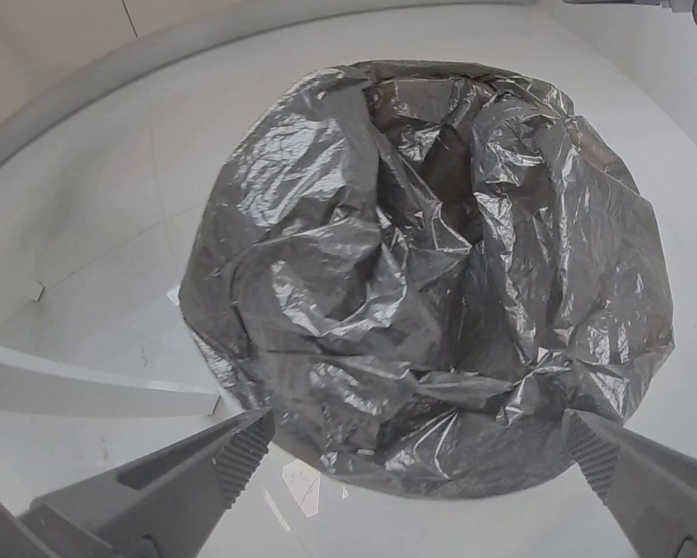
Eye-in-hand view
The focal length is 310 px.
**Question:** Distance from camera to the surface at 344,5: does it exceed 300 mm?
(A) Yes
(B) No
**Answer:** A

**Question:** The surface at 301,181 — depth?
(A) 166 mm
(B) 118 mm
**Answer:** B

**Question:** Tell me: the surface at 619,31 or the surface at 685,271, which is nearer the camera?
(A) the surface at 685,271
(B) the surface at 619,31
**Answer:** A

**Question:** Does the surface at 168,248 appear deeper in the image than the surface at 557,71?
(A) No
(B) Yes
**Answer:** A

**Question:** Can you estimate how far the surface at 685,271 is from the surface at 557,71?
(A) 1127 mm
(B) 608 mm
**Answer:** B

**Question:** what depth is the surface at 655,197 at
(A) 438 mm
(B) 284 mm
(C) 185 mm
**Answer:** A

